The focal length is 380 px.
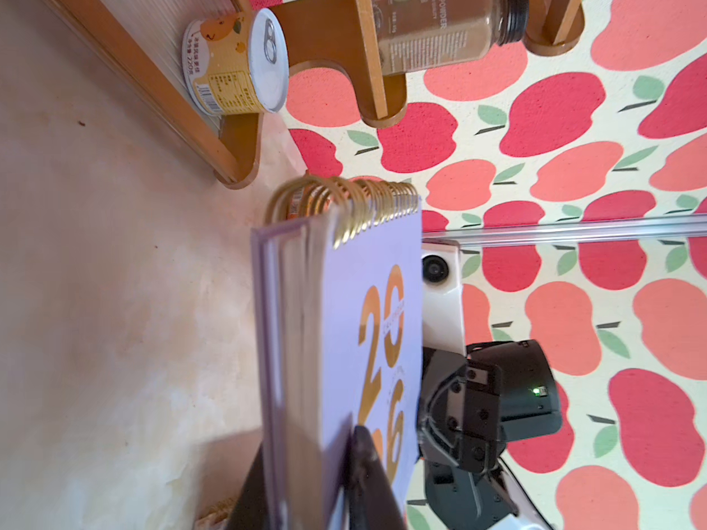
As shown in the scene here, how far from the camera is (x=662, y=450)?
2.633ft

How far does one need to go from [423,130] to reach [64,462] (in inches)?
23.61

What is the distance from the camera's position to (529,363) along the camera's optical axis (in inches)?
11.07

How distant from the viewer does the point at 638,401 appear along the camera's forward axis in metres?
0.83

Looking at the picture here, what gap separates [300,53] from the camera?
0.34 m

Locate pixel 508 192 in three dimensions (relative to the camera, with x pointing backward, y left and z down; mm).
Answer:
(-818, -314, -144)

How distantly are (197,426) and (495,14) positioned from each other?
363 mm

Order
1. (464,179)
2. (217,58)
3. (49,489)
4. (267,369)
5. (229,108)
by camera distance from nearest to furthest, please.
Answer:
(267,369)
(49,489)
(217,58)
(229,108)
(464,179)

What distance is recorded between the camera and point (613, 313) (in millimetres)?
887

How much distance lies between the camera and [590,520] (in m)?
0.79

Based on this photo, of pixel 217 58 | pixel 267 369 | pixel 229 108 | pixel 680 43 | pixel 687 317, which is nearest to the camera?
pixel 267 369

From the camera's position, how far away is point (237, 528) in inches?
2.60

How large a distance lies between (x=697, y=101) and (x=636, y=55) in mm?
164

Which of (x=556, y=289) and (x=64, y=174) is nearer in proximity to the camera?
(x=64, y=174)

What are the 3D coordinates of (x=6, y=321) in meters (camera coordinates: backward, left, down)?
(-0.151, 0.155, 0.024)

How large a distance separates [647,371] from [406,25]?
2.828ft

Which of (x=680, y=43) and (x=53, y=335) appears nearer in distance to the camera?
(x=53, y=335)

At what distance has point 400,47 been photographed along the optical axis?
0.909 feet

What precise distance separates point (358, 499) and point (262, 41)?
302 mm

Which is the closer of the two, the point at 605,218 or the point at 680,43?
the point at 680,43

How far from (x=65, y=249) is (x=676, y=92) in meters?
0.76

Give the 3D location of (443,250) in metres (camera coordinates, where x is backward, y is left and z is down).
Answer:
(-0.243, -0.054, -0.010)

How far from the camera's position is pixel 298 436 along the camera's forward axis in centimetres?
6.8
